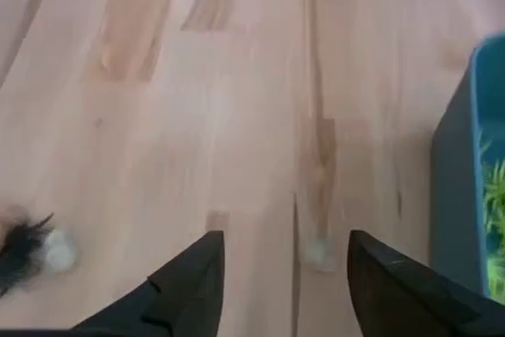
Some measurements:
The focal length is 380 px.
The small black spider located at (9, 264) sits 14 cm from the gripper's fingertips.
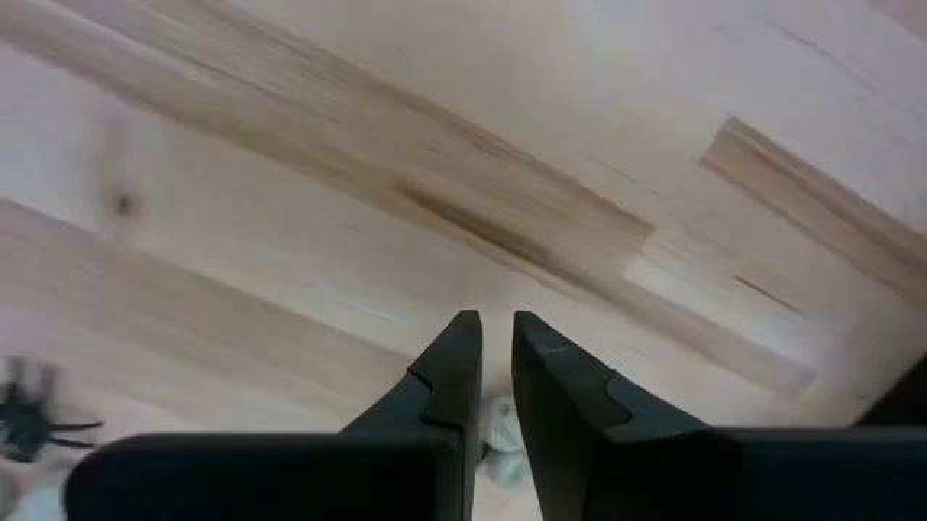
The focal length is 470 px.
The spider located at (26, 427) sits 12 cm from the gripper's fingertips.
